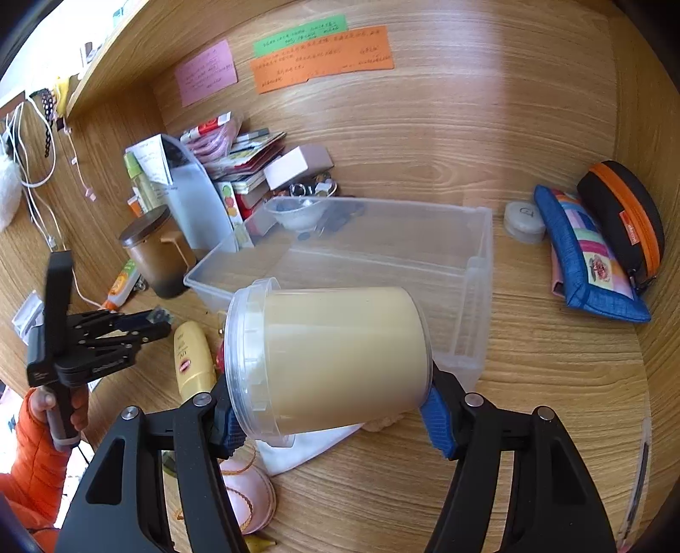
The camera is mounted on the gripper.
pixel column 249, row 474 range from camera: 131 mm.
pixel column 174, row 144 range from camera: 257 mm.
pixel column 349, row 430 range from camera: 152 mm.
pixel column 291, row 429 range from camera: 78 mm.
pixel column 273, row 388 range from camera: 73 mm.
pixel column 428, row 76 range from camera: 235 mm.
